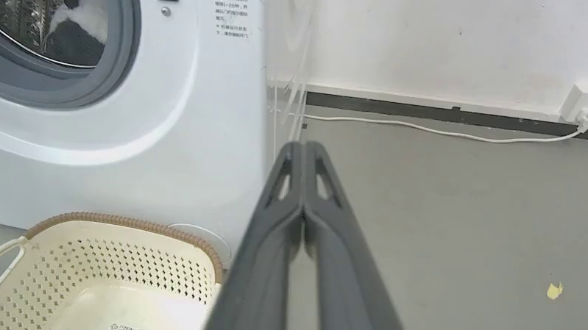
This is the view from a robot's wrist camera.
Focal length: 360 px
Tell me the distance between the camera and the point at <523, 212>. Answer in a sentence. Along the camera's viewing axis, the point at <523, 212> is 76.1 centimetres out.
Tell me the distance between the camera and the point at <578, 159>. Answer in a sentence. Along the camera's viewing axis, the point at <578, 159> is 88.0 centimetres out.
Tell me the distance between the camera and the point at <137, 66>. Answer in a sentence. Along the camera's viewing axis, the point at <137, 66> is 38.2 centimetres out.
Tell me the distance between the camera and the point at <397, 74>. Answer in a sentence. Along the camera's viewing axis, the point at <397, 74> is 87.9 centimetres out.
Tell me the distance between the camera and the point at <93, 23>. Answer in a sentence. Along the camera's viewing axis, the point at <93, 23> is 53.4 centimetres out.
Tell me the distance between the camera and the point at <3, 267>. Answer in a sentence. Along the camera's viewing axis, the point at <3, 267> is 62.0 centimetres out.
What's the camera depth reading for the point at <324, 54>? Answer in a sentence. From the viewpoint of this photo, the point at <324, 54> is 87.2 centimetres away.
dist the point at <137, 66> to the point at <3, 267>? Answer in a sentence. A straight line from the point at <137, 66> to the point at <3, 267> would be 49.6 centimetres long.
